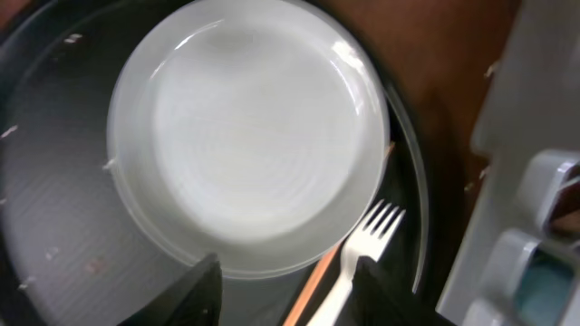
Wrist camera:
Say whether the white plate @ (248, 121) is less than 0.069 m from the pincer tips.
No.
